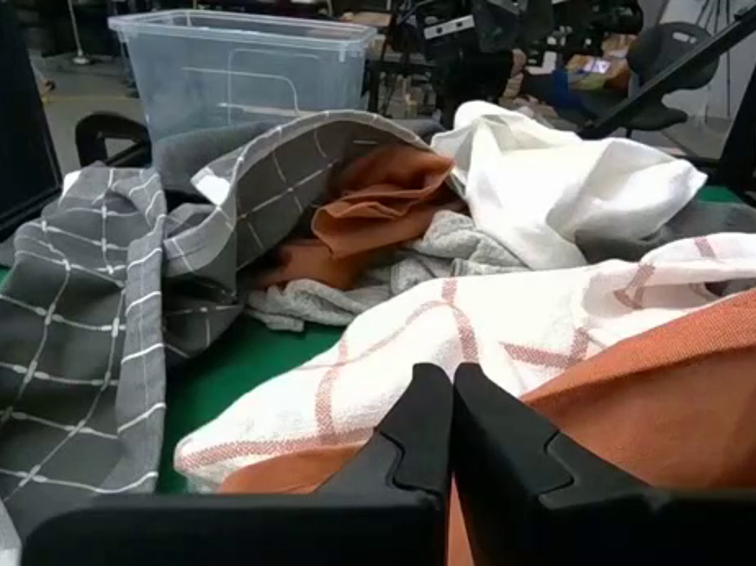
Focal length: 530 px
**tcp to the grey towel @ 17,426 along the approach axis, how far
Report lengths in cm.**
12.3 cm.

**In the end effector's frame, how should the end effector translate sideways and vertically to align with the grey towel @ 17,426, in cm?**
Left: 19.7 cm / down: 9.0 cm.

